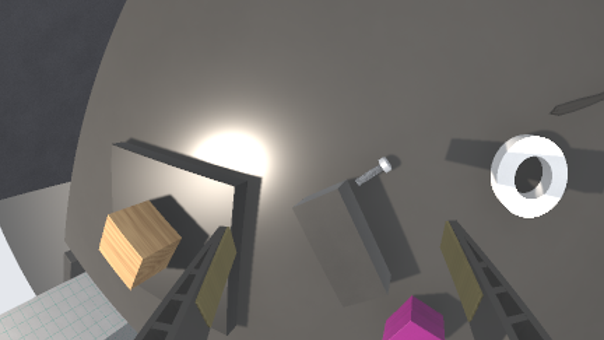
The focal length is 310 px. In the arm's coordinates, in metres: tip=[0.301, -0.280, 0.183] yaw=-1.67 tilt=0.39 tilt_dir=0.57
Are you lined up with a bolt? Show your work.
Bolt: pixel (375, 171)
Going straight down, the gripper lands at: (373, 180)
Error right in the picture ≈ 0.002 m
Error up in the picture ≈ 0.009 m
Picture right, in the arm's axes = (cos(yaw), sin(yaw)) = (cos(-1.67), sin(-1.67)) = (-0.099, -0.995)
Picture up, in the arm's axes = (-sin(yaw), cos(yaw)) = (0.995, -0.099)
Move = error right × picture right + error up × picture up = 0.002 × (-0.099, -0.995) + 0.009 × (0.995, -0.099) = (0.009, -0.003) m
Goal = tip + move = (0.301, -0.280) + (0.009, -0.003) = (0.310, -0.283) m
Length of the move = √(0.009² + (-0.003)²) = 0.009 m
Lined up (within 0.02 m)? 0.009 < 0.02, so yes
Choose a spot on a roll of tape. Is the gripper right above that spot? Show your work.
Roll of tape: pixel (544, 188)
Going straight down, the gripper lands at: (373, 180)
Error right in the picture ≈ 0.136 m
Error up in the picture ≈ -0.002 m
Picture right, in the arm's axes = (cos(yaw), sin(yaw)) = (cos(-1.67), sin(-1.67)) = (-0.099, -0.995)
Picture up, in the arm's axes = (-sin(yaw), cos(yaw)) = (0.995, -0.099)
Move = error right × picture right + error up × picture up = 0.136 × (-0.099, -0.995) + (-0.002) × (0.995, -0.099) = (-0.015, -0.135) m
Goal = tip + move = (0.301, -0.280) + (-0.015, -0.135) = (0.286, -0.415) m
Length of the move = √((-0.015)² + (-0.135)²) = 0.136 m
Lined up (within 0.02 m)? 0.136 ≥ 0.02, so no
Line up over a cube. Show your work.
Cube: pixel (414, 330)
Going straight down, the gripper lands at: (373, 180)
Error right in the picture ≈ 0.040 m
Error up in the picture ≈ -0.114 m
Picture right, in the arm's axes = (cos(yaw), sin(yaw)) = (cos(-1.67), sin(-1.67)) = (-0.099, -0.995)
Picture up, in the arm's axes = (-sin(yaw), cos(yaw)) = (0.995, -0.099)
Move = error right × picture right + error up × picture up = 0.040 × (-0.099, -0.995) + (-0.114) × (0.995, -0.099) = (-0.117, -0.029) m
Goal = tip + move = (0.301, -0.280) + (-0.117, -0.029) = (0.184, -0.309) m
Length of the move = √((-0.117)² + (-0.029)²) = 0.121 m
Lined up before the move (within 0.02 m)? 0.121 ≥ 0.02, so no
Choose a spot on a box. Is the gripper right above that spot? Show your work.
Box: pixel (186, 213)
Going straight down, the gripper lands at: (373, 180)
Error right in the picture ≈ -0.173 m
Error up in the picture ≈ -0.033 m
Picture right, in the arm's axes = (cos(yaw), sin(yaw)) = (cos(-1.67), sin(-1.67)) = (-0.099, -0.995)
Picture up, in the arm's axes = (-sin(yaw), cos(yaw)) = (0.995, -0.099)
Move = error right × picture right + error up × picture up = -0.173 × (-0.099, -0.995) + (-0.033) × (0.995, -0.099) = (-0.016, 0.175) m
Goal = tip + move = (0.301, -0.280) + (-0.016, 0.175) = (0.285, -0.105) m
Length of the move = √((-0.016)² + 0.175²) = 0.176 m
Lined up (within 0.02 m)? 0.176 ≥ 0.02, so no
